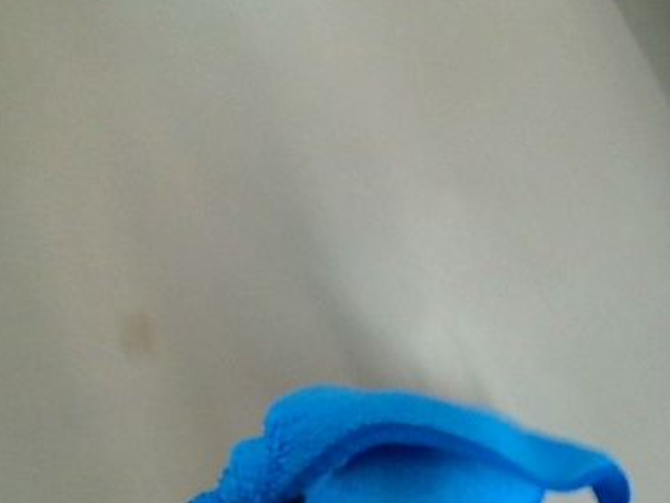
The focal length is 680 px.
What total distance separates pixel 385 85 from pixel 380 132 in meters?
0.04

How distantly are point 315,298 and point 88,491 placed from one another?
21.5cm

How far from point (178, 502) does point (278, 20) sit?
1.189 feet

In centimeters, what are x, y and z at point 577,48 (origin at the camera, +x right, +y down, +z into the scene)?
(17.4, -14.6, 50.0)

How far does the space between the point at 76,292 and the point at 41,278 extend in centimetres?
3.0

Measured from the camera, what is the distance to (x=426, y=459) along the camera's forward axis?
0.17 metres

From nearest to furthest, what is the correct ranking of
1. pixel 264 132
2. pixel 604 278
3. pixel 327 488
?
pixel 327 488, pixel 604 278, pixel 264 132

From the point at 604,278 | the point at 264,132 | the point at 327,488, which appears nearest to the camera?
the point at 327,488

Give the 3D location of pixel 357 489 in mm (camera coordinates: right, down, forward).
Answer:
(5, 57, 159)

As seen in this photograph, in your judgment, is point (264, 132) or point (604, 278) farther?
point (264, 132)

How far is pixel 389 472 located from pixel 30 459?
40.9 cm

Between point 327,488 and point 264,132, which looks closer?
point 327,488

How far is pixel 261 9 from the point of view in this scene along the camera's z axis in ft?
1.72

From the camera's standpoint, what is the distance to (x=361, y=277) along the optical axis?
19.11 inches

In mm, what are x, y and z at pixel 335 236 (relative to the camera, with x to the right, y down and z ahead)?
(0, -10, 492)

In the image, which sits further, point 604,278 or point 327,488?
point 604,278

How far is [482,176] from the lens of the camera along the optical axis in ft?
1.61

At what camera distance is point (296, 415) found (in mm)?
165

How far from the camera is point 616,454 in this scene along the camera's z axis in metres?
0.45

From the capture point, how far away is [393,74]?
508 millimetres

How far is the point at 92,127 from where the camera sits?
52.0cm

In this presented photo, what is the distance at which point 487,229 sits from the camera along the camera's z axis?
1.587 ft

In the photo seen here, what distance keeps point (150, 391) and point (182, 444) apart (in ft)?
0.15
